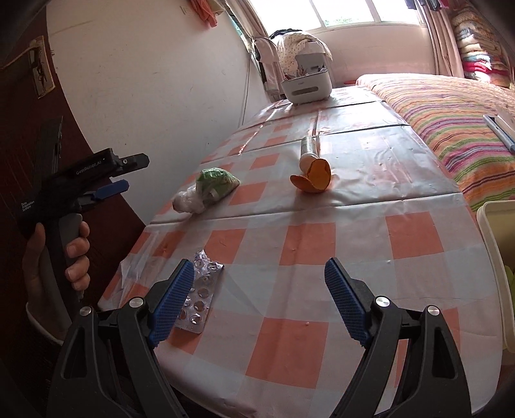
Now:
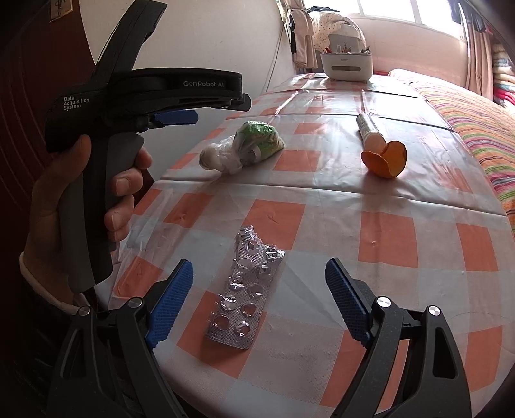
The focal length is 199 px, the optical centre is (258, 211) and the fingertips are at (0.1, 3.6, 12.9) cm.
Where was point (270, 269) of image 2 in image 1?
[212, 277]
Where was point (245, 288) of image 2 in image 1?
[196, 291]
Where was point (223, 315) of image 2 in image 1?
[182, 309]
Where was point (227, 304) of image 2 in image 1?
[185, 302]
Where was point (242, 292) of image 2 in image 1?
[194, 293]
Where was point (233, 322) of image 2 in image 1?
[188, 313]
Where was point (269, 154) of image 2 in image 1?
[226, 192]
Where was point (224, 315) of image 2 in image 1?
[183, 310]
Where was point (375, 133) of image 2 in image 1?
[306, 155]
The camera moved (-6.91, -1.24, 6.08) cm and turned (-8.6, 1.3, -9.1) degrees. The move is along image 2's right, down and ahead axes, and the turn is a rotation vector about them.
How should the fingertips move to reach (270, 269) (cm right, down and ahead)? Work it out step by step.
Match in image 1: (212, 277)
Lens distortion: too large to triangulate
Estimated depth: about 14.6 cm
Right of the camera = (x - centre x) * depth / focal length = (270 - 258) * 14.6 / 199 = 0.9 cm
Down from the camera = (y - centre y) * depth / focal length = (269 - 211) * 14.6 / 199 = 4.3 cm
From the fingertips = (right, down, depth) - fingertips = (0.9, 4.3, 14.6) - (0.1, 3.6, 12.9) = (0.8, 0.7, 1.7) cm
Would the fingertips close on that exact spot? maybe
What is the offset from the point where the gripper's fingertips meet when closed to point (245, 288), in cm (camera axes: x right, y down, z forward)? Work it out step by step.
Match in image 1: (196, 291)
Lens distortion: too large to triangulate
Estimated depth: about 13.7 cm
Right of the camera: about -0.9 cm
Down from the camera: about 5.6 cm
From the fingertips = (right, down, depth) - fingertips = (-0.9, 5.6, 13.7) - (0.1, 3.6, 12.9) = (-1.0, 2.0, 0.8) cm
Would the fingertips close on that exact spot? no
